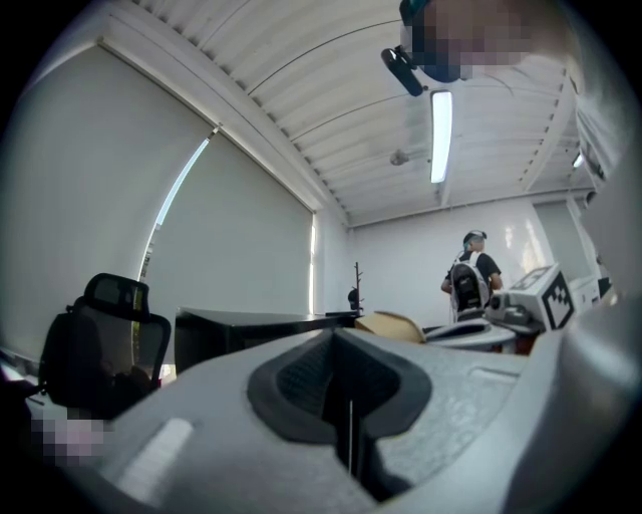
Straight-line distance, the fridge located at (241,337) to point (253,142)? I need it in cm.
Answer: Approx. 175 cm
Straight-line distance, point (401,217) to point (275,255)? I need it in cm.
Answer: Approx. 238 cm
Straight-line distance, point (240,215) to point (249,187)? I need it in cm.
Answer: Approx. 33 cm
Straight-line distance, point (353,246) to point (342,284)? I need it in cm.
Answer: Approx. 88 cm
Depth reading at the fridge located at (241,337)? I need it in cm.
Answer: Approx. 16 cm
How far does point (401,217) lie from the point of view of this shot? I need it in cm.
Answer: Approx. 266 cm
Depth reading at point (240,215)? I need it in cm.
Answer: Approx. 121 cm
